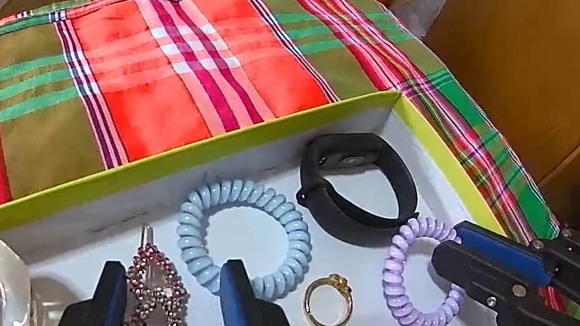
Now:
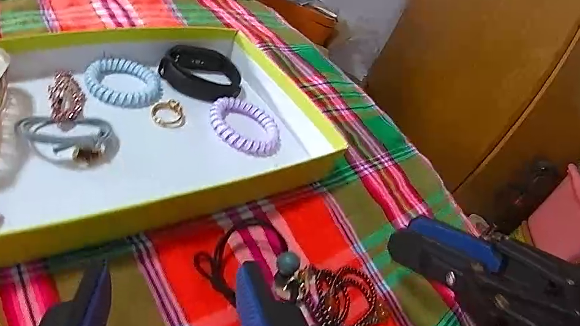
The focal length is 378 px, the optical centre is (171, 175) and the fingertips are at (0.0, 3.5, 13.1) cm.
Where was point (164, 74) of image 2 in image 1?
[307, 202]
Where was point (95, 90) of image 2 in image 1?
[200, 270]
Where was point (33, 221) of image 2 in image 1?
out of view
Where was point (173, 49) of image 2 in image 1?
[314, 147]
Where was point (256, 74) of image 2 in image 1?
[422, 163]
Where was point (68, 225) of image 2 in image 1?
out of view
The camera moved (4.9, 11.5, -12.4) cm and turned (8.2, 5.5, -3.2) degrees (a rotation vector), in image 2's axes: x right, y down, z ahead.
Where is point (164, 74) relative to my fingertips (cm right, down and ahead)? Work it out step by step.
Same point in image 1: (307, 202)
Lens distortion: small
Without the rotation = (307, 202) rotated by (-8.2, -5.5, 3.2) degrees = (267, 262)
Disparity in y = 262 − 74 = 188 px
Pixels from centre = 262 − 175 = 87 px
Depth = (focal length × move down − pixels from centre × move ahead) ÷ disparity = (378 × 11.5 − 87 × (-12.4)) ÷ 188 = (4347 − (-1078.8)) ÷ 188 = 5425.8 ÷ 188 = 28.9 cm
Right of the camera ≈ -0.6 cm
Down from the camera ≈ -7.9 cm
From the fingertips = (right, down, depth) − fingertips = (-0.6, -7.9, 28.9) − (0.0, 3.5, 13.1) = (-0.6, -11.4, 15.8) cm
Is that point where the fingertips would close? no
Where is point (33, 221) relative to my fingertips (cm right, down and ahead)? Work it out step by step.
Same point in image 1: out of view, so can't triangulate
Depth ≈ 18.1 cm
Right of the camera ≈ -7.0 cm
Down from the camera ≈ 2.4 cm
From the fingertips = (right, down, depth) − fingertips = (-7.0, 2.4, 18.1) − (0.0, 3.5, 13.1) = (-7.0, -1.1, 5.0) cm
Is that point where the fingertips would close? no
